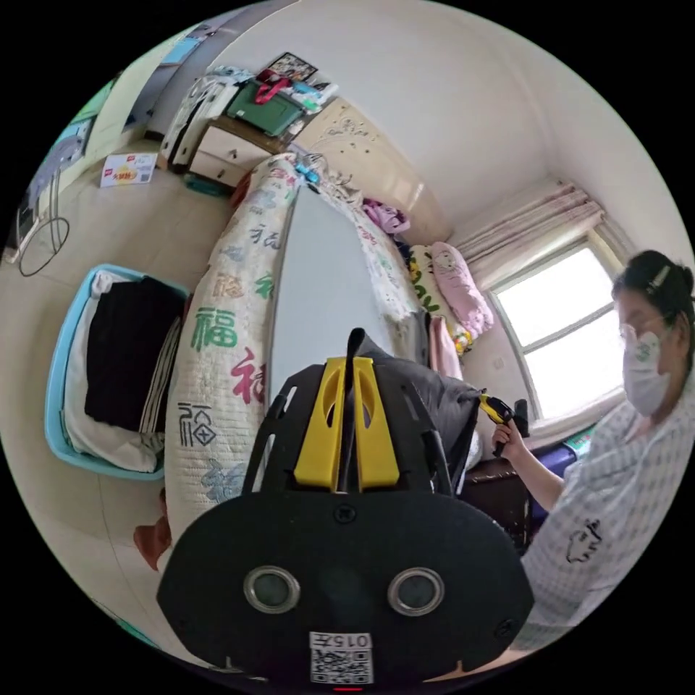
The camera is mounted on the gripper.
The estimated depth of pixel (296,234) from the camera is 62 centimeters.
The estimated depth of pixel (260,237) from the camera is 52 centimeters.
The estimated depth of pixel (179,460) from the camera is 21 centimeters.
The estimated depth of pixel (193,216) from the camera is 80 centimeters.
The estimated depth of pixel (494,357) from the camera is 162 centimeters.
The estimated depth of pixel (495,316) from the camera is 167 centimeters.
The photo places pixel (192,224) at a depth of 78 centimeters.
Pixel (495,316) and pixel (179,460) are 231 centimeters apart.
